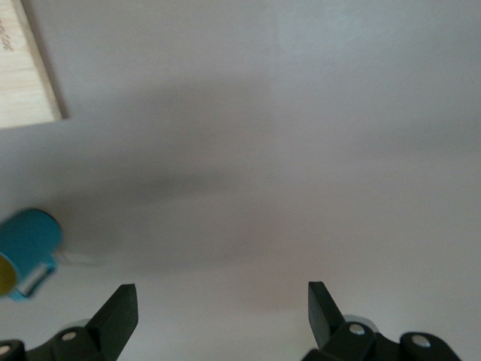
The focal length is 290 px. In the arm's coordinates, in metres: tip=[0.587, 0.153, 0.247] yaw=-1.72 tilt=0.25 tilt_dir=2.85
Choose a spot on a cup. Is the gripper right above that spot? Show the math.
Cup: pixel (31, 235)
Going straight down, the gripper lands at: (238, 160)
Gap right in the image ~ -0.280 m
Gap up in the image ~ -0.089 m
Image right, in the arm's axes = (cos(yaw), sin(yaw)) = (cos(-1.72), sin(-1.72)) = (-0.149, -0.989)
Image up, in the arm's axes = (-sin(yaw), cos(yaw)) = (0.989, -0.149)
Move = gap right * image right + gap up * image up = -0.280 * (-0.149, -0.989) + (-0.089) * (0.989, -0.149) = (-0.046, 0.290) m
New position = tip + move = (0.587, 0.153) + (-0.046, 0.290) = (0.541, 0.443) m
Length of the move = sqrt((-0.046)**2 + 0.290**2) = 0.294 m
Lined up (within 0.02 m)? 0.294 >= 0.02, so no
